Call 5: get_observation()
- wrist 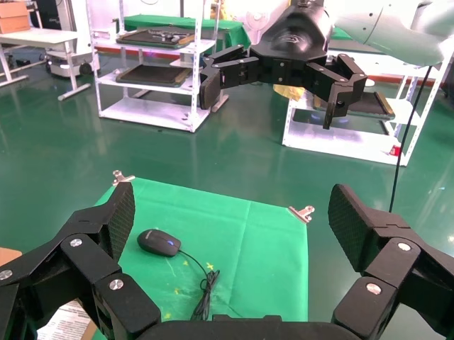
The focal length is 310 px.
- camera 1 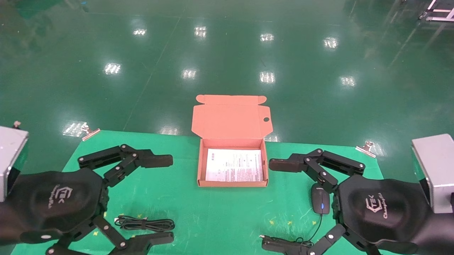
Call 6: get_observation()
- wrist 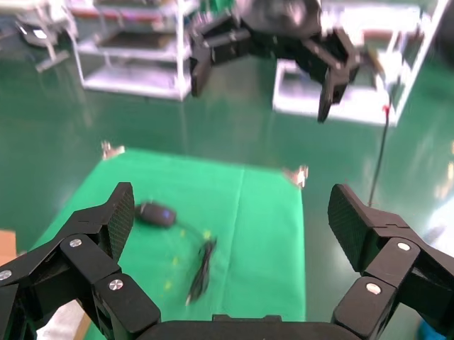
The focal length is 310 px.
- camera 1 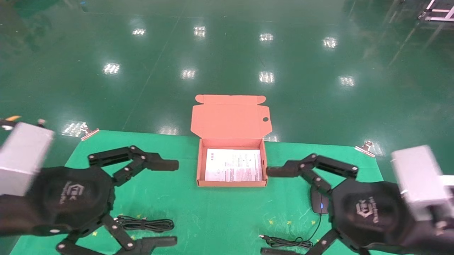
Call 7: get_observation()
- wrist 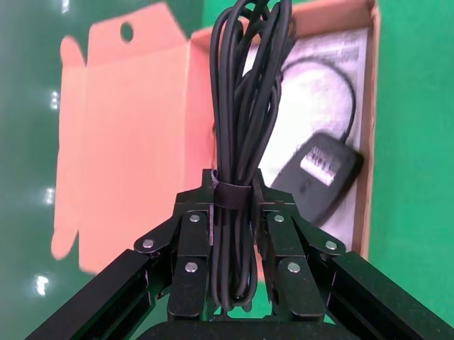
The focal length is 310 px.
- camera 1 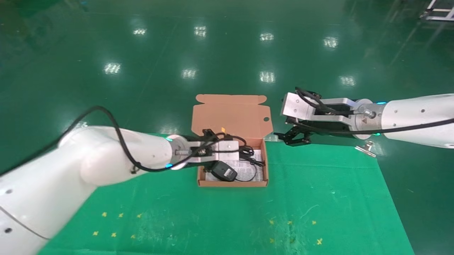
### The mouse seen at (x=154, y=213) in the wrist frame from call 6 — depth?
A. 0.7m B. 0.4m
A. 0.7m

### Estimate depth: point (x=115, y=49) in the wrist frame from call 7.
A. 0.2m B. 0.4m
B. 0.4m

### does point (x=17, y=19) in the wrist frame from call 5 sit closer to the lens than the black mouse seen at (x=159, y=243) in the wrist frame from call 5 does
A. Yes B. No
B. No

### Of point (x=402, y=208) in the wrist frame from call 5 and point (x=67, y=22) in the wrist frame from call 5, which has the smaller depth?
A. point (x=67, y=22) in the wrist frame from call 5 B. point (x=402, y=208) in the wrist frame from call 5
B. point (x=402, y=208) in the wrist frame from call 5

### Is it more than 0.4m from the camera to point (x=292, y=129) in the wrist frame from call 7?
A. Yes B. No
B. No

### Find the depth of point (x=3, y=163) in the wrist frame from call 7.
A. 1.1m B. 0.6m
B. 0.6m

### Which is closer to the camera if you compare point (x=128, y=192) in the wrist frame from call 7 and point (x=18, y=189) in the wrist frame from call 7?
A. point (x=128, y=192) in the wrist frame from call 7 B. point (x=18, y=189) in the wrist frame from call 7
A. point (x=128, y=192) in the wrist frame from call 7

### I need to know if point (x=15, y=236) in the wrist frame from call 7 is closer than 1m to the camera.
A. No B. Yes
B. Yes

